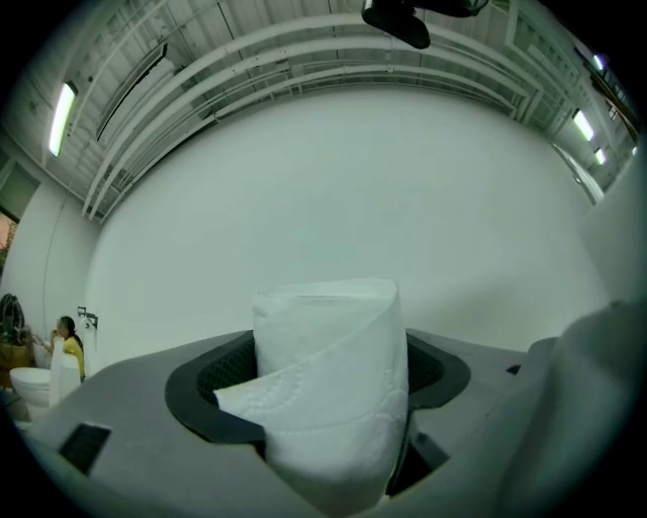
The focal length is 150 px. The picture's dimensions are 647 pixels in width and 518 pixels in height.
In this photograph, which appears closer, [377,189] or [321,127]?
[377,189]

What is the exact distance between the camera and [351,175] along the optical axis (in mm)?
366

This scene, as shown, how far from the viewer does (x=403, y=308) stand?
0.233 metres

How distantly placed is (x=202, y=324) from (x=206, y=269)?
134mm

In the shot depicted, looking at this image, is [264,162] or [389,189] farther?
[264,162]

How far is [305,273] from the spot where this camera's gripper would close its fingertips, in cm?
18.1

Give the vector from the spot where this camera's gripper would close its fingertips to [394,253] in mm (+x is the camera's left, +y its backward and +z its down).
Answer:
(-124, -160, -62)

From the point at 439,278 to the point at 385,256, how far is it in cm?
10.9

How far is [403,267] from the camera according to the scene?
0.845 feet

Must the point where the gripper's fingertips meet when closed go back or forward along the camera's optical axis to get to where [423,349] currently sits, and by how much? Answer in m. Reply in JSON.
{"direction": "back", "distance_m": 0.050}

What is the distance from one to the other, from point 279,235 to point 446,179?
1.494 ft

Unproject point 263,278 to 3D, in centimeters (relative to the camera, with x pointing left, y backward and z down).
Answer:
(12.2, -29.4, 4.2)

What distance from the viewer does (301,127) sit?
21.03 inches

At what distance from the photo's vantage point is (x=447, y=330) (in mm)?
204

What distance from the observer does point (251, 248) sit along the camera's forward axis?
32.8 centimetres

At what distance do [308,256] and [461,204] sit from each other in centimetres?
38.4

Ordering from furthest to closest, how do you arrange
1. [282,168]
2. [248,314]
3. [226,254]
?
1. [282,168]
2. [226,254]
3. [248,314]

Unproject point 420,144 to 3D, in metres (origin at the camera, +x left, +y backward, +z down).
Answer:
(-0.313, -0.380, -0.371)

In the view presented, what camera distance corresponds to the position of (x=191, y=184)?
1.737 ft

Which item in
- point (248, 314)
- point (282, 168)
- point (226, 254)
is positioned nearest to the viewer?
point (248, 314)

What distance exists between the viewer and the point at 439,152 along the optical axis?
0.358 meters

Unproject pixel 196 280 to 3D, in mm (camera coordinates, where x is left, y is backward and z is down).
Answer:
(327, -324, 59)

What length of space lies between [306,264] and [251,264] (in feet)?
0.413

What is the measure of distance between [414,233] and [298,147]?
47.4 cm

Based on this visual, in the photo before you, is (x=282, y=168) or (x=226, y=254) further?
(x=282, y=168)

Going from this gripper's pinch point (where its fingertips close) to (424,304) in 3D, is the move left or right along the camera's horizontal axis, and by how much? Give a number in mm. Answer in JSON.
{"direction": "right", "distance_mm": 163}

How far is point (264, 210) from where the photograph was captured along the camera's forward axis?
365mm
